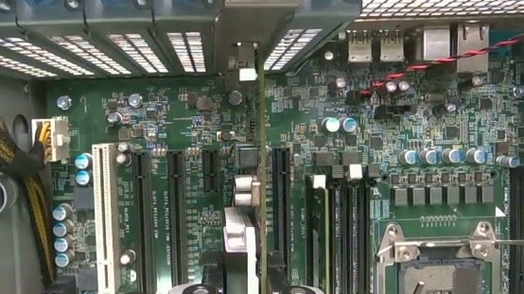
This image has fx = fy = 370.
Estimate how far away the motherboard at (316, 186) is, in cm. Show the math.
Actual size ~ 27.6 cm
Edges: (52, 167), (511, 200)
Size in the image = sqrt((511 - 52)**2 + (200 - 167)**2) = 460 px
Depth = focal length * actual size / size in the image = 370 * 27.6 / 460 = 22.2 cm
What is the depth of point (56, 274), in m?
0.220
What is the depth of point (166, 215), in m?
0.221
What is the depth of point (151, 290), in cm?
22.1
